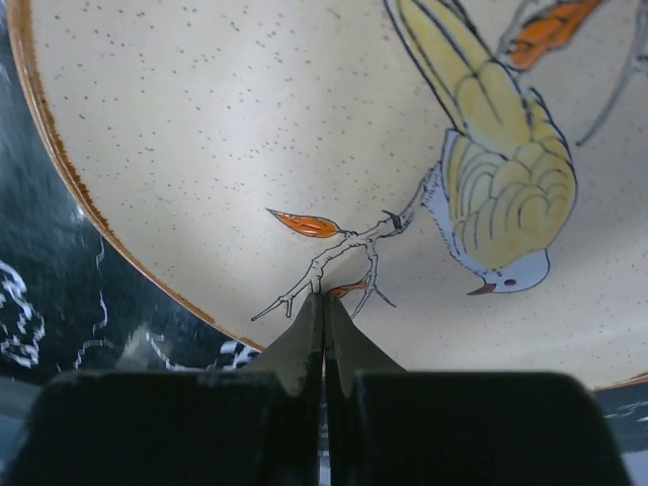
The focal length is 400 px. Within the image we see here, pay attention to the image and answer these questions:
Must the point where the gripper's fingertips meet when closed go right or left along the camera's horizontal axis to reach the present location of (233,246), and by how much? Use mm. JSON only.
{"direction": "left", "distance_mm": 34}

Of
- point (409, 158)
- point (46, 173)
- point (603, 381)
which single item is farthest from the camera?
point (603, 381)

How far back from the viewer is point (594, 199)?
0.382 feet

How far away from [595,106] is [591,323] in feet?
0.32

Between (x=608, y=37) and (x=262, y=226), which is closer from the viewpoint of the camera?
(x=608, y=37)

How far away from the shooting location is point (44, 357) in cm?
27.1

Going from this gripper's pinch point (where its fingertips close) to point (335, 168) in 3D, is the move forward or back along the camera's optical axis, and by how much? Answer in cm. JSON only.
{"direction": "back", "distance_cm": 3.0}

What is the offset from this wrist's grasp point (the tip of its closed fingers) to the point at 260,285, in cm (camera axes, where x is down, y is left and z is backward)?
(-0.4, 2.6, -1.4)

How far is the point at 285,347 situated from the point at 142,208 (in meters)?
0.08

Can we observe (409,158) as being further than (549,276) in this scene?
No

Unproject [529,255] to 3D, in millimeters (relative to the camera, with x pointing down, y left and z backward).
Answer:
(3, -68, -134)

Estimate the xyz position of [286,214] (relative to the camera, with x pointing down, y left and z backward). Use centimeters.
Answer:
(-1.1, 1.4, -13.5)

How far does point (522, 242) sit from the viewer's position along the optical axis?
130 mm

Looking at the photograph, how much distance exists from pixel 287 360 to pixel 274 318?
0.10 meters

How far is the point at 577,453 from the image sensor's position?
3.0 centimetres

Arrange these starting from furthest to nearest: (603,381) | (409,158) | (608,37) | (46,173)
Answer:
1. (603,381)
2. (46,173)
3. (409,158)
4. (608,37)

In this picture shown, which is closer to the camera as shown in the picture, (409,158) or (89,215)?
(409,158)

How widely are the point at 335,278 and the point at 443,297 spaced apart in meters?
0.04

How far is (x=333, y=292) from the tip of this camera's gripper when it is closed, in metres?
0.01

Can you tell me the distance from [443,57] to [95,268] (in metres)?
0.17

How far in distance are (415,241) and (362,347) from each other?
0.06 m

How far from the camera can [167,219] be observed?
0.473 ft

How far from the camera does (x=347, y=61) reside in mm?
97

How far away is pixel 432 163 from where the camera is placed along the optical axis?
11.4cm

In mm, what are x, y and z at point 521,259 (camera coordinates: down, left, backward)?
(4, -67, -136)

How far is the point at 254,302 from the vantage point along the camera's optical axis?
17.2cm

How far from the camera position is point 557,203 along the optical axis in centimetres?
11.8
